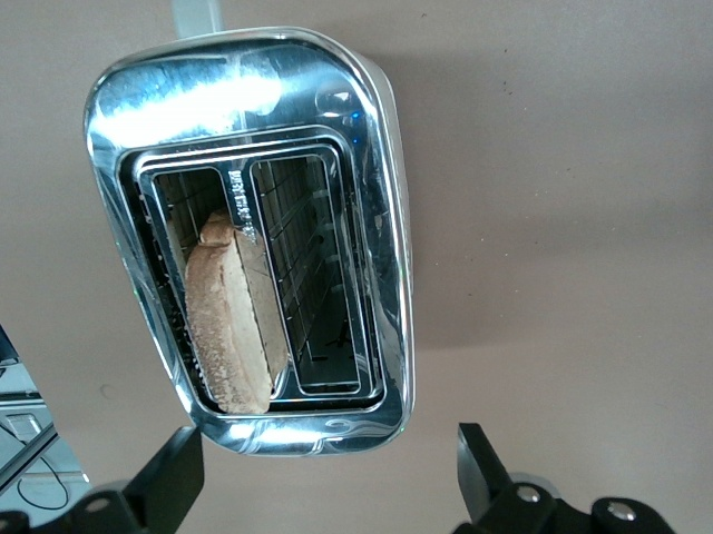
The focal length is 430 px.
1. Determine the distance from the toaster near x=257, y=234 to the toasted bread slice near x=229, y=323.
4.9 cm.
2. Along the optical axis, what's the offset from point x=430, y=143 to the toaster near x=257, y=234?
-14.9 cm.
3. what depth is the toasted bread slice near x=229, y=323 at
19.8 cm.
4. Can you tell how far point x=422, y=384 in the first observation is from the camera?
47.7 cm.
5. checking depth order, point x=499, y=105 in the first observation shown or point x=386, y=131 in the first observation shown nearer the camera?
Point x=386, y=131 in the first observation shown.
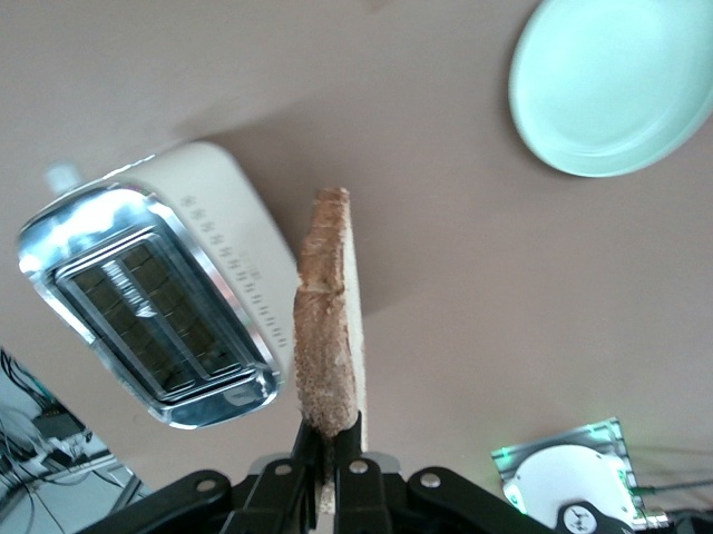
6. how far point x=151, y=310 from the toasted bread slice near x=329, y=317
29.8 cm.
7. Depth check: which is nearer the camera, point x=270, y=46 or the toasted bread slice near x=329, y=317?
The toasted bread slice near x=329, y=317.
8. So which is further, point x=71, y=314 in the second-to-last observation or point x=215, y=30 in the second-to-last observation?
Point x=71, y=314 in the second-to-last observation.
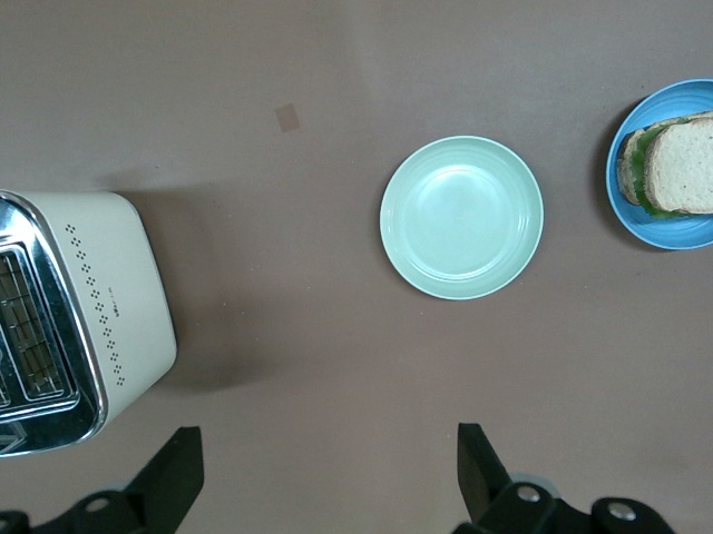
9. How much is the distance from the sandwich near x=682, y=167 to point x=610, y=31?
18.4 cm.
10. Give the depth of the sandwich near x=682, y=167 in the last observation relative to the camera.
47.2 cm.
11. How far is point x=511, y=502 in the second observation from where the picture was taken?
67.4 cm.
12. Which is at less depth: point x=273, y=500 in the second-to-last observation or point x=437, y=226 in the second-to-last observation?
Point x=273, y=500 in the second-to-last observation.
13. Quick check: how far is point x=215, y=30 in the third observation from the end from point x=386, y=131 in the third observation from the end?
11.7 cm.
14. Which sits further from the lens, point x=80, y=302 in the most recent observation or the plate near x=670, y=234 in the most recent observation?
The plate near x=670, y=234 in the most recent observation.
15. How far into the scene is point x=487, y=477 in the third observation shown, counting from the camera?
11.4 cm.
